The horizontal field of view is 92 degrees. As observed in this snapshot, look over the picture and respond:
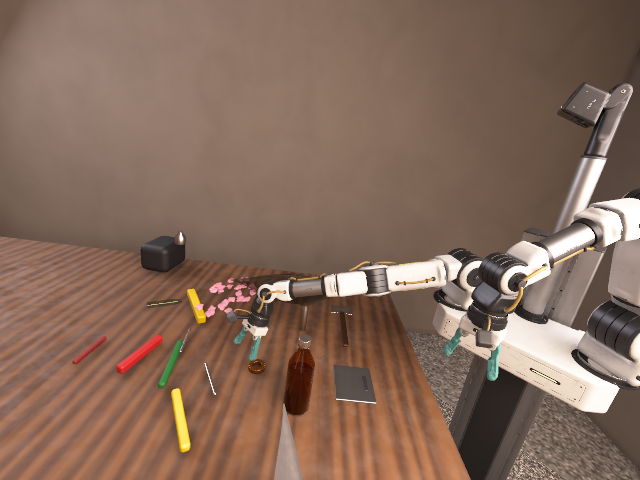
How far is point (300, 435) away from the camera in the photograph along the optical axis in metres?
0.768

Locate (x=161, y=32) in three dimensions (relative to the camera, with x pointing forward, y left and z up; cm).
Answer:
(194.1, 99.0, 129.7)

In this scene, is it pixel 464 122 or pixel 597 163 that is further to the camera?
pixel 464 122

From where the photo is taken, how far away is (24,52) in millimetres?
1976

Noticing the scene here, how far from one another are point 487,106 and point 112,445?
98.57 inches

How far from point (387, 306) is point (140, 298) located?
104.5cm

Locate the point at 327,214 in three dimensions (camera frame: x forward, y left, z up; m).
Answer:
(2.322, -0.056, 0.191)

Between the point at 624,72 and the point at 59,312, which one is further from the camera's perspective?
the point at 624,72

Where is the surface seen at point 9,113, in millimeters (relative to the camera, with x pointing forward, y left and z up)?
(2092, 2090, 852)

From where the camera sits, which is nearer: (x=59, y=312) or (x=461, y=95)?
(x=59, y=312)

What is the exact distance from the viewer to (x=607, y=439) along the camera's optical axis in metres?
1.856

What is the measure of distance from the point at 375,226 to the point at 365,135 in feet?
2.171

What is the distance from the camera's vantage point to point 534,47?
6.468 feet

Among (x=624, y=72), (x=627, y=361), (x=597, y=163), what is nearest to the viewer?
(x=627, y=361)

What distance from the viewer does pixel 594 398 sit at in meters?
0.678

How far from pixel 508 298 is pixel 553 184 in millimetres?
2235

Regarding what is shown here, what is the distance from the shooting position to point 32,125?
2116 millimetres

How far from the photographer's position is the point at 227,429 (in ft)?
2.485

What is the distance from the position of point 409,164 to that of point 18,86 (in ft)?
8.729

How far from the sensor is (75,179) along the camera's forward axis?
87.98 inches

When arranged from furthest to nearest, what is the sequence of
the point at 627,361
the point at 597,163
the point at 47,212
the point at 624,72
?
1. the point at 47,212
2. the point at 624,72
3. the point at 597,163
4. the point at 627,361

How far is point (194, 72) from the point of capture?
2014 mm

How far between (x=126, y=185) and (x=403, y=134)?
200.6 centimetres
